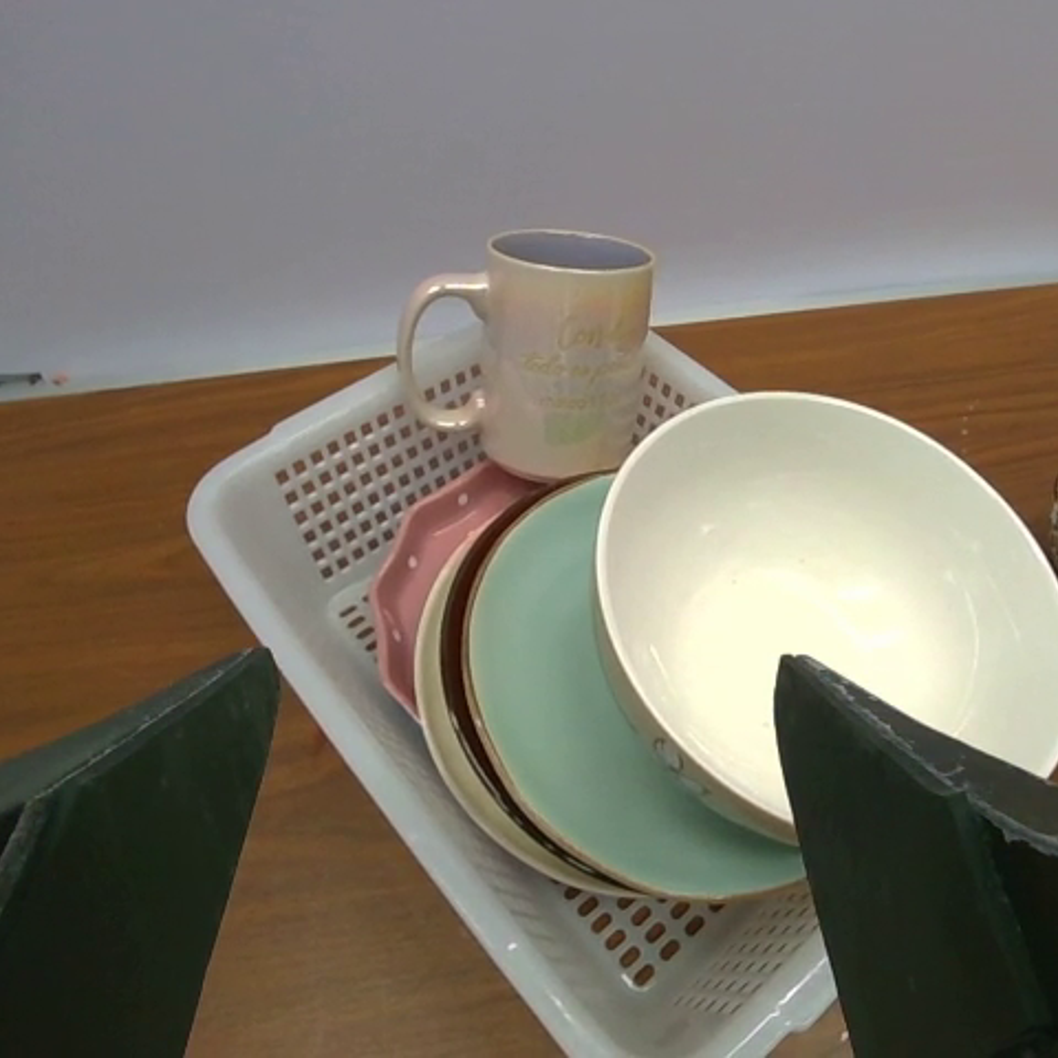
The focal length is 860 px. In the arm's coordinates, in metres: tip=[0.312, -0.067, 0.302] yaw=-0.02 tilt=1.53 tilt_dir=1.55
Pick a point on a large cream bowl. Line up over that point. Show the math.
Large cream bowl: pixel (779, 523)
Going straight down, the gripper lands at: (547, 951)
Error right in the image ~ 0.101 m
Error up in the image ~ 0.169 m
Image right, in the arm's axes = (cos(yaw), sin(yaw)) = (cos(-0.02), sin(-0.02)) = (1.000, -0.020)
Image up, in the arm's axes = (-sin(yaw), cos(yaw)) = (0.020, 1.000)
Move = error right * image right + error up * image up = 0.101 * (1.000, -0.020) + 0.169 * (0.020, 1.000) = (0.104, 0.167) m
New position = tip + move = (0.312, -0.067) + (0.104, 0.167) = (0.416, 0.100) m
Distance to move = sqrt(0.104**2 + 0.167**2) = 0.197 m
Lined up before moving (within 0.02 m)? 0.197 >= 0.02, so no
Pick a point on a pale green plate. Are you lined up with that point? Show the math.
Pale green plate: pixel (578, 765)
Going straight down, the gripper lands at: (547, 951)
Error right in the image ~ 0.012 m
Error up in the image ~ 0.071 m
Image right, in the arm's axes = (cos(yaw), sin(yaw)) = (cos(-0.02), sin(-0.02)) = (1.000, -0.020)
Image up, in the arm's axes = (-sin(yaw), cos(yaw)) = (0.020, 1.000)
Move = error right * image right + error up * image up = 0.012 * (1.000, -0.020) + 0.071 * (0.020, 1.000) = (0.013, 0.071) m
New position = tip + move = (0.312, -0.067) + (0.013, 0.071) = (0.325, 0.004) m
Distance to move = sqrt(0.013**2 + 0.071**2) = 0.072 m
Lined up (within 0.02 m)? 0.072 >= 0.02, so no
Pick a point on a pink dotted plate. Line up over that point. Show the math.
Pink dotted plate: pixel (446, 519)
Going straight down, the gripper lands at: (547, 951)
Error right in the image ~ -0.060 m
Error up in the image ~ 0.231 m
Image right, in the arm's axes = (cos(yaw), sin(yaw)) = (cos(-0.02), sin(-0.02)) = (1.000, -0.020)
Image up, in the arm's axes = (-sin(yaw), cos(yaw)) = (0.020, 1.000)
Move = error right * image right + error up * image up = -0.060 * (1.000, -0.020) + 0.231 * (0.020, 1.000) = (-0.055, 0.232) m
New position = tip + move = (0.312, -0.067) + (-0.055, 0.232) = (0.257, 0.165) m
Distance to move = sqrt((-0.055)**2 + 0.232**2) = 0.238 m
Lined up before moving (within 0.02 m)? 0.238 >= 0.02, so no
